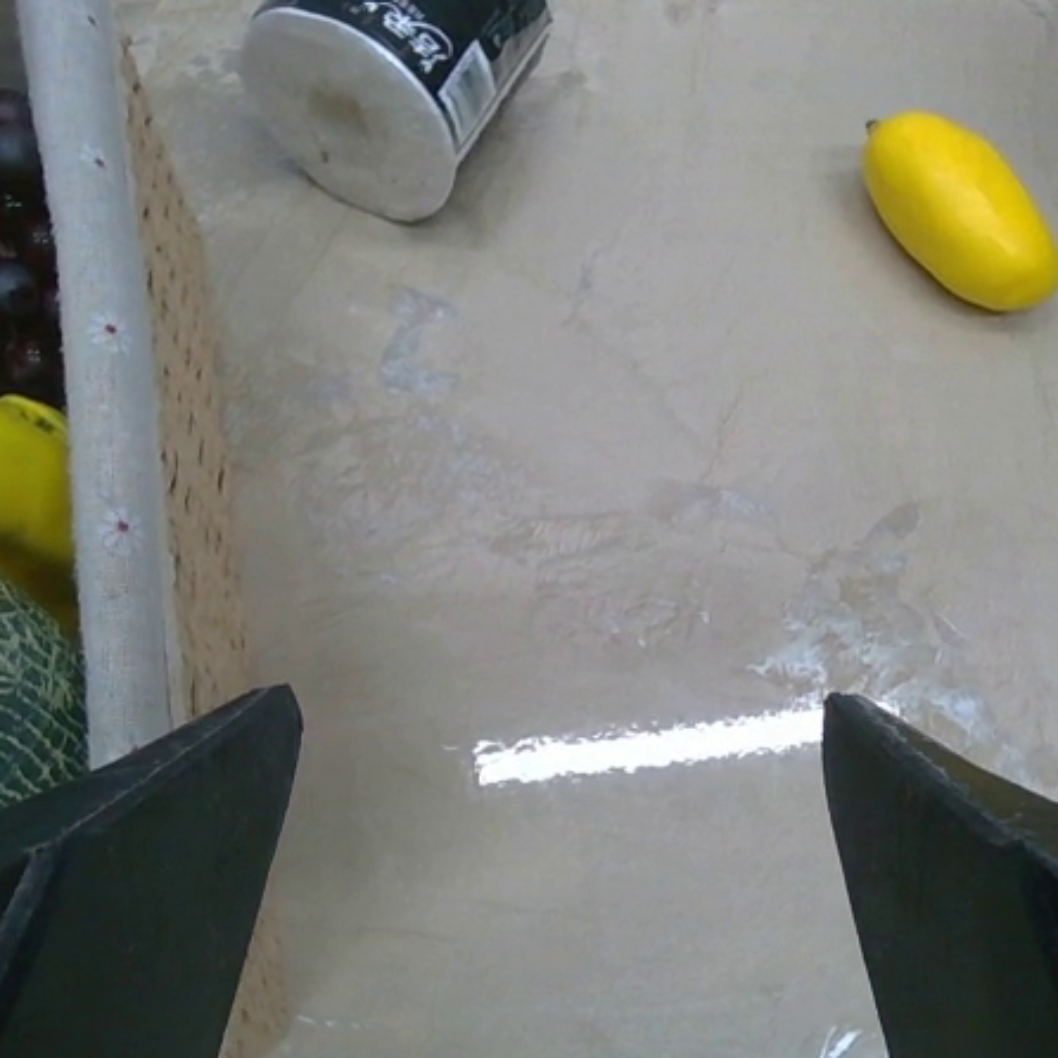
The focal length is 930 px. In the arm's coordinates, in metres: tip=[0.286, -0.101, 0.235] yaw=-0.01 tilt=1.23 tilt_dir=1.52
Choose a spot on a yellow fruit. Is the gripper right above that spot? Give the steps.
Yellow fruit: at (961, 207)
Where the gripper would land: (495, 846)
Error right in the image ~ 0.205 m
Error up in the image ~ 0.292 m
Image right, in the arm's axes = (cos(yaw), sin(yaw)) = (cos(-0.01), sin(-0.01)) = (1.000, -0.010)
Image up, in the arm's axes = (-sin(yaw), cos(yaw)) = (0.010, 1.000)
Move = error right * image right + error up * image up = 0.205 * (1.000, -0.010) + 0.292 * (0.010, 1.000) = (0.208, 0.290) m
New position = tip + move = (0.286, -0.101) + (0.208, 0.290) = (0.494, 0.189) m
Length of the move = sqrt(0.208**2 + 0.290**2) = 0.357 m
Lined up (within 0.02 m)? 0.357 >= 0.02, so no
